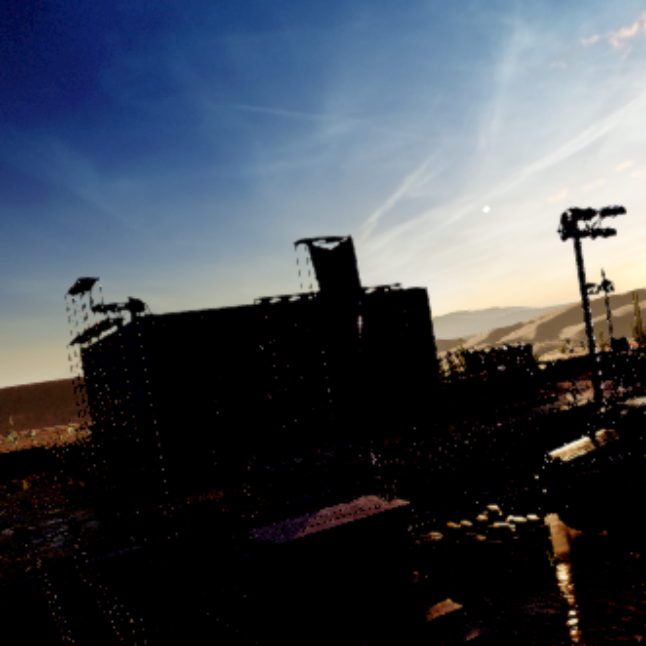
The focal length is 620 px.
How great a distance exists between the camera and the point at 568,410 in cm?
5291

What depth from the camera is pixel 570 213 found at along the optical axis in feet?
75.7

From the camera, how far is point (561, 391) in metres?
63.5

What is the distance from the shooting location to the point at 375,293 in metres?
50.7

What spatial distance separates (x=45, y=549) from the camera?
98.2 feet
